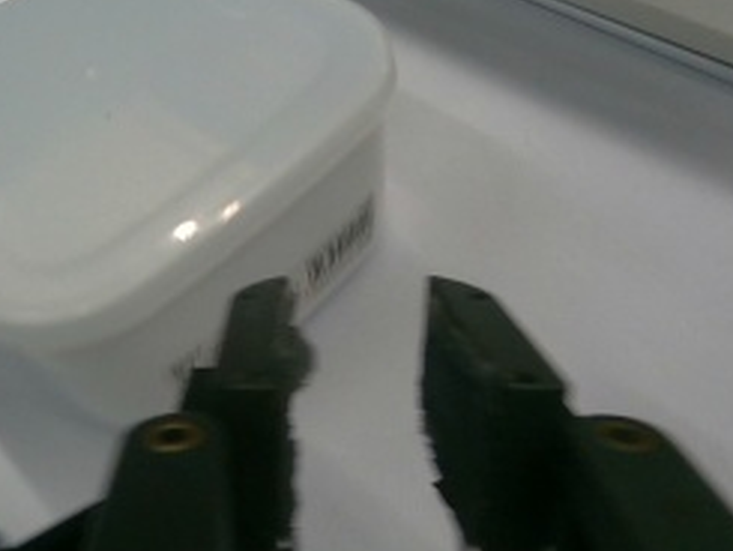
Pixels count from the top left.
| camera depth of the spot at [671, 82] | 228 millimeters |
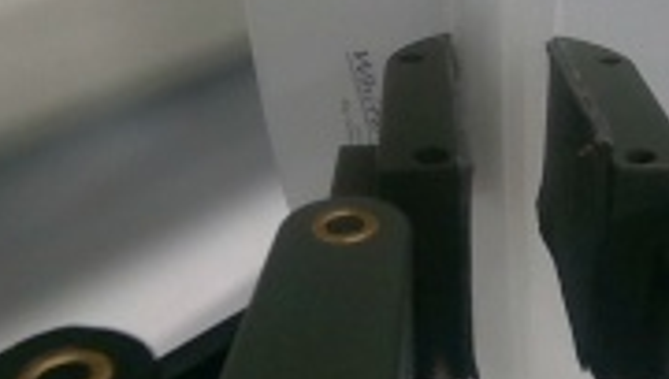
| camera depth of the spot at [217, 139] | 237 millimeters |
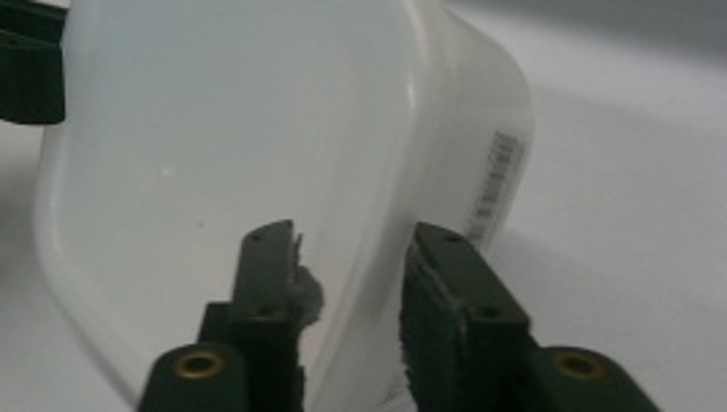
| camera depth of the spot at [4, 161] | 303 millimeters |
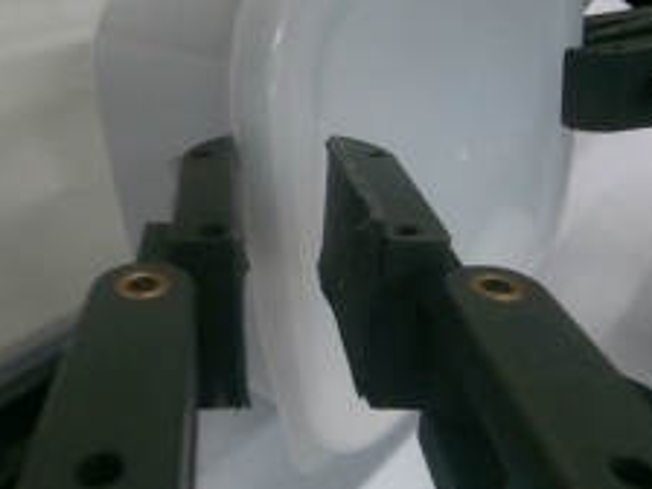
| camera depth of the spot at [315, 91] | 116 millimeters |
